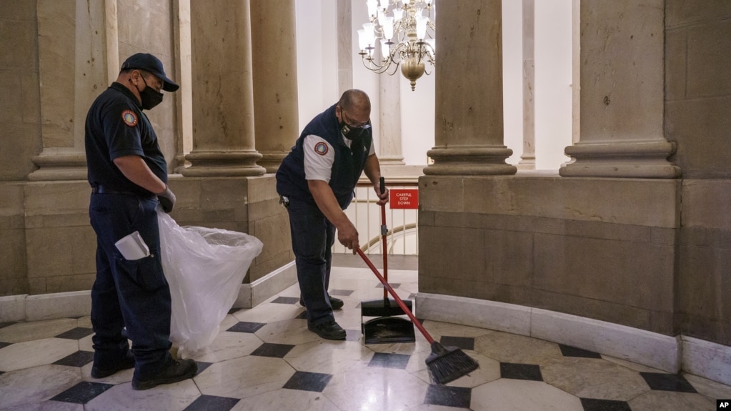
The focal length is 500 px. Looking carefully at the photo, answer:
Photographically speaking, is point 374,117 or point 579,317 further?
point 374,117

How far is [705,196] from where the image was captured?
9.16 ft

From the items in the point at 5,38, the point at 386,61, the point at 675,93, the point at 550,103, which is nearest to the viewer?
the point at 675,93

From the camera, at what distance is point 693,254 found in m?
2.84

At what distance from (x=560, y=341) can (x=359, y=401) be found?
1.52 m

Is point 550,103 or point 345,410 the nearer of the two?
point 345,410

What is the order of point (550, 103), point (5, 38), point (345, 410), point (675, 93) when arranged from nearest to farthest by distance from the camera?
1. point (345, 410)
2. point (675, 93)
3. point (5, 38)
4. point (550, 103)

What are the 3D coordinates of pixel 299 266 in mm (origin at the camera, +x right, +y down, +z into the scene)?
(-472, 441, 3580)

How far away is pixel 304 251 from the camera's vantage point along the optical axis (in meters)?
3.53

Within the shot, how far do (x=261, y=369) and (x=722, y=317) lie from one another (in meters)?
2.63

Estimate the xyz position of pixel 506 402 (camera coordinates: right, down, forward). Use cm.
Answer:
(71, 99, 251)

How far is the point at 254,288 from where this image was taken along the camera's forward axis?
429 cm

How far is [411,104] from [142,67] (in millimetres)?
10282

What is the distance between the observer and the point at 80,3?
13.2ft

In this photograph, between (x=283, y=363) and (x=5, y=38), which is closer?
(x=283, y=363)

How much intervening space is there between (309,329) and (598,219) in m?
2.11

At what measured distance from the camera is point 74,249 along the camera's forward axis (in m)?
4.03

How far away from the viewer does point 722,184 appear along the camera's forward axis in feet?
9.02

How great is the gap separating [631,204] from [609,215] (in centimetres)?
14

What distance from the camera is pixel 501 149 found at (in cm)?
374

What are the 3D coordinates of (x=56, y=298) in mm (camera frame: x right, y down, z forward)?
(-2461, 741, 3975)

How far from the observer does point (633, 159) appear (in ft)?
10.0

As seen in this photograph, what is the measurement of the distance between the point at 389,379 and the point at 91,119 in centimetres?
213
